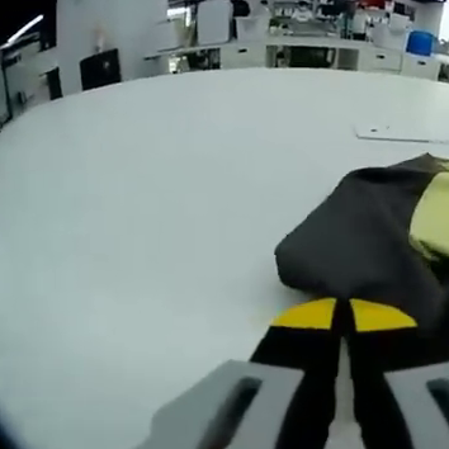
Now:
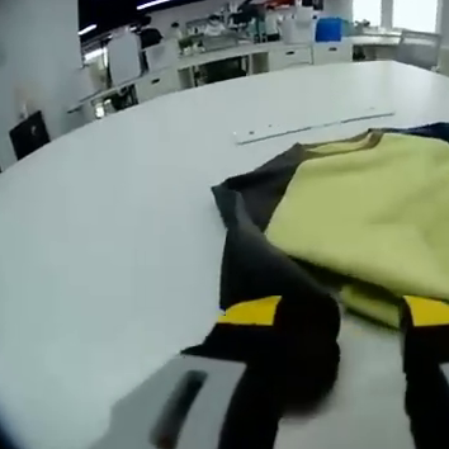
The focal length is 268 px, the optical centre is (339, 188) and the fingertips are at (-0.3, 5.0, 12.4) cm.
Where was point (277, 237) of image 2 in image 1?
[424, 238]
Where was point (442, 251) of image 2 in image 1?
out of view
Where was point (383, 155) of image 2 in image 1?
out of view
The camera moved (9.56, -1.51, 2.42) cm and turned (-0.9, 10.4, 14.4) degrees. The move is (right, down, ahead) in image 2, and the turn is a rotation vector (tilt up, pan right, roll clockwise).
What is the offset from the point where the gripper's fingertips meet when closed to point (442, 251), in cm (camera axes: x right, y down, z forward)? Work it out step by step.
In image 1: out of view, so can't triangulate
Depth ≈ 16.5 cm
Right of the camera ≈ 6.8 cm
Down from the camera ≈ 4.2 cm
Offset = (right, down, depth) - fingertips = (6.8, 4.2, 16.5) - (-0.3, 5.0, 12.4) = (7.1, -0.8, 4.1) cm
Between the fingers? no
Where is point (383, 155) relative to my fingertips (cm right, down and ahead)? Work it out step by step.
In image 1: out of view, so can't triangulate
Depth ≈ 33.8 cm
Right of the camera ≈ 5.7 cm
Down from the camera ≈ -4.2 cm
Offset = (right, down, depth) - fingertips = (5.7, -4.2, 33.8) - (-0.3, 5.0, 12.4) = (6.0, -9.2, 21.4) cm
Between the fingers? no
